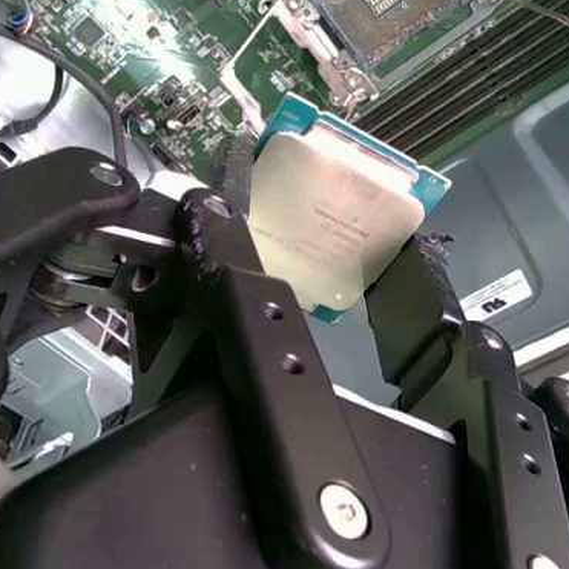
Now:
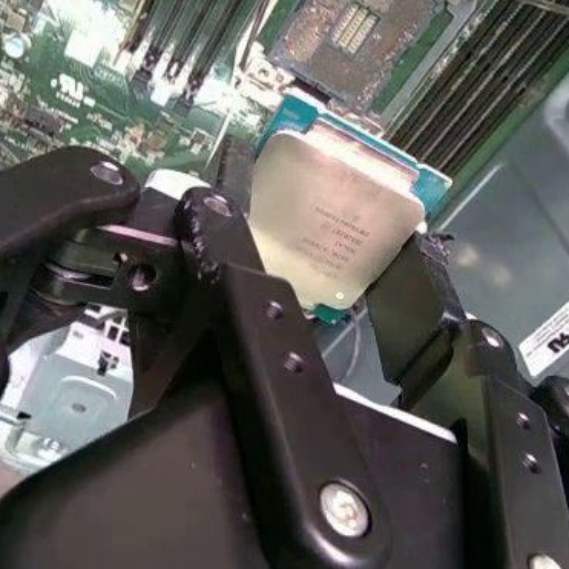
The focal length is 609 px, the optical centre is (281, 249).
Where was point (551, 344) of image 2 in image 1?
[485, 305]
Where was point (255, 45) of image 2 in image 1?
out of view
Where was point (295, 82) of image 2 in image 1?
[319, 20]
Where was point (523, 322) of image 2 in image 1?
[462, 286]
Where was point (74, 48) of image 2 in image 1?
out of view
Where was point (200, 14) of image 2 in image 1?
out of view
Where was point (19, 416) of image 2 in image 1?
out of view
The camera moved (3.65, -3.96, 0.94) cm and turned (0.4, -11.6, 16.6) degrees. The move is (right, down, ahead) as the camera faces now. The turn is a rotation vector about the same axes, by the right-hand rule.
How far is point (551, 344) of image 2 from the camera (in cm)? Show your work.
Same point in image 1: (485, 305)
Lens distortion: small
Corrected for the turn = (485, 305) rotated by (-0.4, 11.6, -16.6) degrees = (642, 229)
Parallax in y = 229 - 344 = -115 px
Pixels from centre = 229 - 249 = -20 px
Depth = (focal length * move down - pixels from centre * move ahead) / parallax = (609 * (-3.96) - (-20) * 0.94) / (-115) = (-2411.64 - (-18.8)) / (-115) = -2392.84 / (-115) = 20.8 cm
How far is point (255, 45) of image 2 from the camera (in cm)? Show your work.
Same point in image 1: out of view, so can't triangulate
Estimated depth: about 25.7 cm
